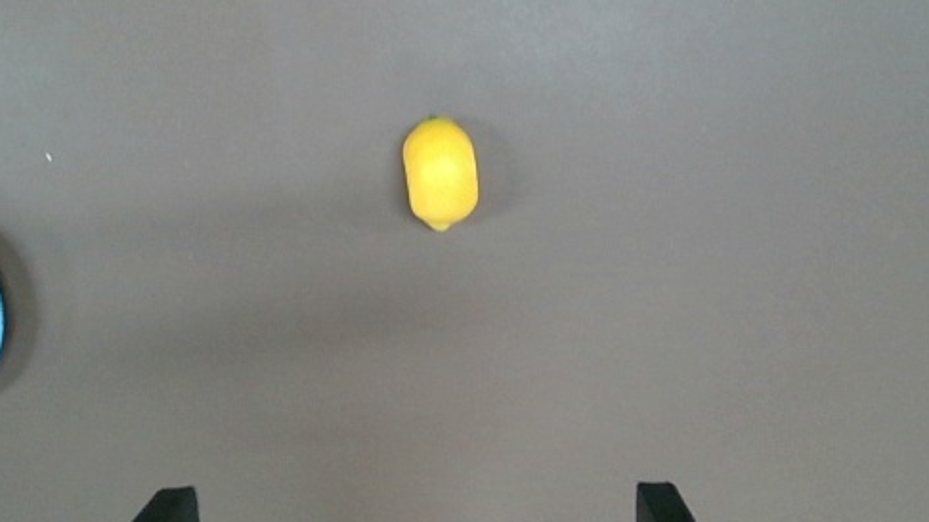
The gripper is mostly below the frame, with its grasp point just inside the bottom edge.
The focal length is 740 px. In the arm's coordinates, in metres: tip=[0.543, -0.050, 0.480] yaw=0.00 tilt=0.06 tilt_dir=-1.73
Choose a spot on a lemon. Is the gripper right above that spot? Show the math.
Lemon: pixel (438, 153)
Spot straight below the gripper: (453, 207)
Error right in the picture ≈ -0.011 m
Error up in the picture ≈ 0.043 m
Picture right, in the arm's axes = (cos(yaw), sin(yaw)) = (cos(0.00), sin(0.00)) = (1.000, 0.000)
Picture up, in the arm's axes = (-sin(yaw), cos(yaw)) = (0.000, 1.000)
Move = error right × picture right + error up × picture up = -0.011 × (1.000, 0.000) + 0.043 × (0.000, 1.000) = (-0.011, 0.043) m
New position = tip + move = (0.543, -0.050) + (-0.011, 0.043) = (0.532, -0.007) m
Distance to move = √((-0.011)² + 0.043²) = 0.044 m
Lined up (within 0.02 m)? 0.044 ≥ 0.02, so no
